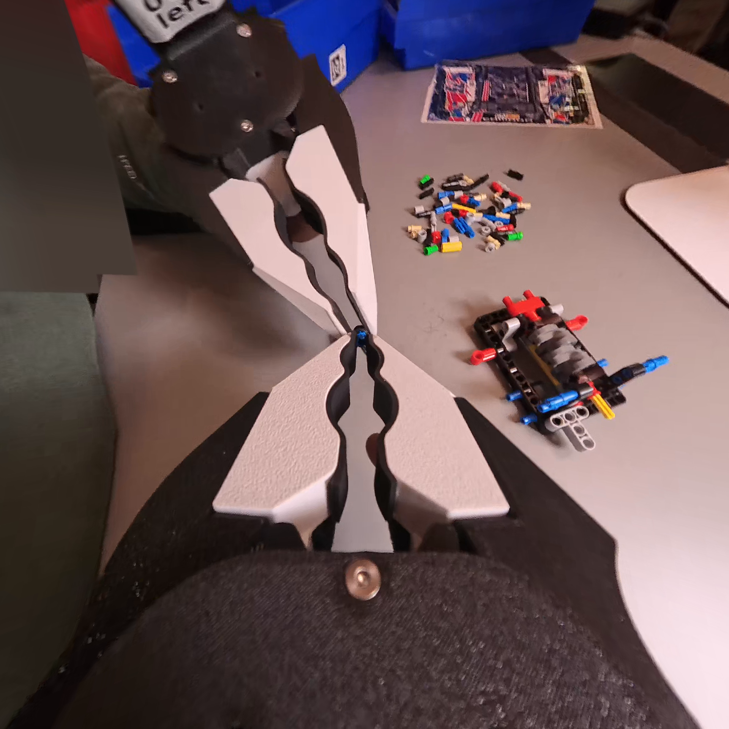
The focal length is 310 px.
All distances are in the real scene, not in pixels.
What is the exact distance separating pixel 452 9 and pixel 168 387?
1.854ft

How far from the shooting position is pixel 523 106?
0.378 meters

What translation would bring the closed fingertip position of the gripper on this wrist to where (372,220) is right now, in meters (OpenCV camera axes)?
(0.008, -0.123, 0.140)

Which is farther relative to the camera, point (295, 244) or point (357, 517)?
point (295, 244)

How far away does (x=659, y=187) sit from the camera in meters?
0.285

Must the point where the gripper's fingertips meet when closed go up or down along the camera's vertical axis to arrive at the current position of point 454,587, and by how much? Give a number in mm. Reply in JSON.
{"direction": "down", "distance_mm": 50}

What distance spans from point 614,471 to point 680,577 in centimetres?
5.1

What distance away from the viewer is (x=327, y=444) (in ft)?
0.257

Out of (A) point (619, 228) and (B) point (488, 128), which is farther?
(B) point (488, 128)

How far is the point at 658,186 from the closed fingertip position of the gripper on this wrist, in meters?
0.340

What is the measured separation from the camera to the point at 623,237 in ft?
0.858

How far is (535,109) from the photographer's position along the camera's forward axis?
14.70 inches

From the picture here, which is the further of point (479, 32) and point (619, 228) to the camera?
point (479, 32)

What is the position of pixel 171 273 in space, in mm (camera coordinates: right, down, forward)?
(-173, -82, 274)

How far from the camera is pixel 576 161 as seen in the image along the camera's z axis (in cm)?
31.7

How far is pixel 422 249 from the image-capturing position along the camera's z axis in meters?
0.270

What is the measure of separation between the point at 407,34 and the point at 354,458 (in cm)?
54.8

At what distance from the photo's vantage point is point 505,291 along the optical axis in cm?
24.1

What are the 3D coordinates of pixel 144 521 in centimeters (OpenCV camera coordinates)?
(-4.4, 3.2, 6.2)

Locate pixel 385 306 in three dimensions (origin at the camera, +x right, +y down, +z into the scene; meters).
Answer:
(0.017, -0.046, 0.242)

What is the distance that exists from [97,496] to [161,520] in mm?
172

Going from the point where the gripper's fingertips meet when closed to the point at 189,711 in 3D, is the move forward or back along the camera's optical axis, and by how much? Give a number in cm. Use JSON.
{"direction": "back", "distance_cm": 11.5}

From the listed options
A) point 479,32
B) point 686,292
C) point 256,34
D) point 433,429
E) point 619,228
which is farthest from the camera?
point 479,32

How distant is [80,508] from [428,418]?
0.675 ft

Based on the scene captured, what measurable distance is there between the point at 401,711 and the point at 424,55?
2.055 feet

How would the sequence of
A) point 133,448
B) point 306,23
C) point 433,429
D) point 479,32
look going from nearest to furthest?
1. point 433,429
2. point 133,448
3. point 306,23
4. point 479,32

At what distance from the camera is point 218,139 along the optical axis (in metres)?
0.144
